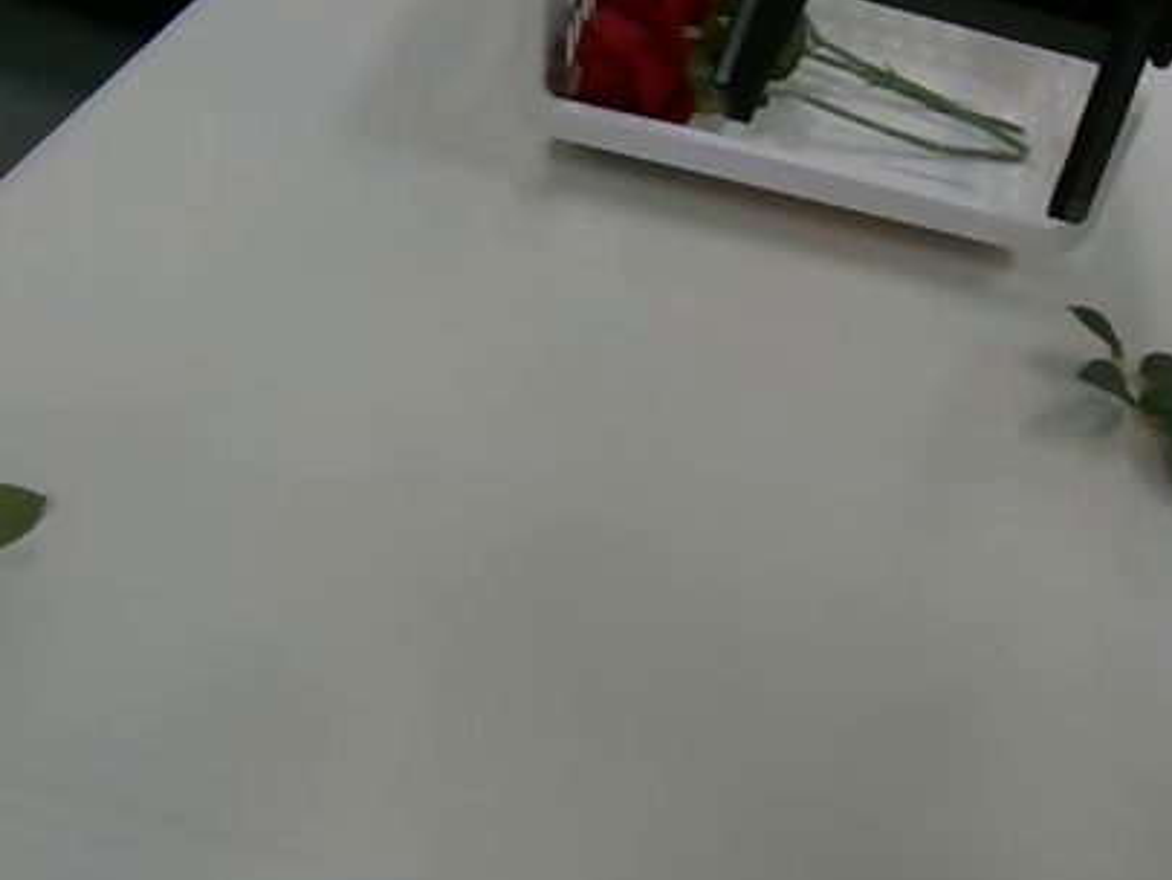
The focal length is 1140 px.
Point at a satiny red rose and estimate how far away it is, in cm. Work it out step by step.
Pixel: (620, 65)
Opposite edges: (577, 48), (686, 75)
Size in pixels = sqrt((686 - 577)^2 + (75 - 48)^2) = 112 px
Actual size: about 7.0 cm
Depth = focal length * actual size / size in pixels = 1140 * 7.0 / 112 = 71.2 cm
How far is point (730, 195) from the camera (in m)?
0.71
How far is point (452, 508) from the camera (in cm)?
52.6
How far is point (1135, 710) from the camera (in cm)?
52.5
